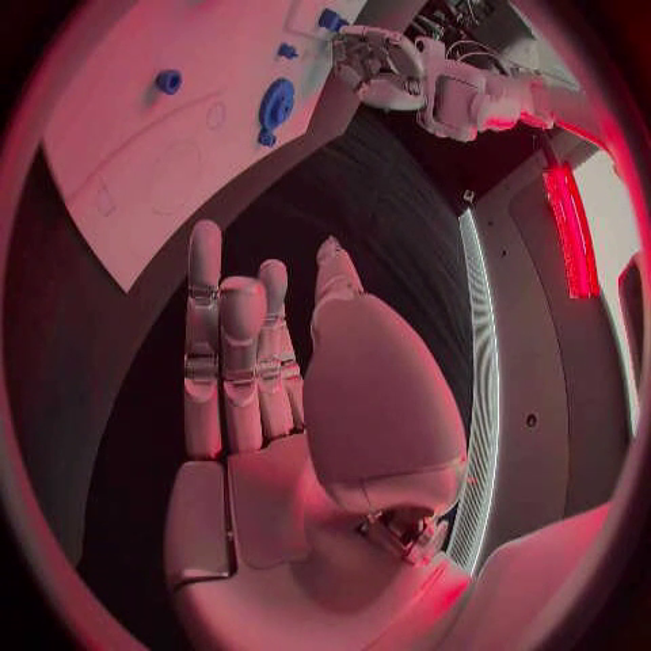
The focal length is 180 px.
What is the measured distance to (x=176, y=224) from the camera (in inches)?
6.17

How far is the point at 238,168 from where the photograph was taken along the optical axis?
20.2 cm

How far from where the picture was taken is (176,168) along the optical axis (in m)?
0.112

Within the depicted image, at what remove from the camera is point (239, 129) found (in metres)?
0.152

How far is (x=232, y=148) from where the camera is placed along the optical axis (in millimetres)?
166

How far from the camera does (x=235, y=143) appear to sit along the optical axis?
164 millimetres

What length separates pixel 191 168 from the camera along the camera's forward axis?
13.0 centimetres

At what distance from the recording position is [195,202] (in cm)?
16.7

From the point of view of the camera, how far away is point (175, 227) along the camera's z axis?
15.8 centimetres
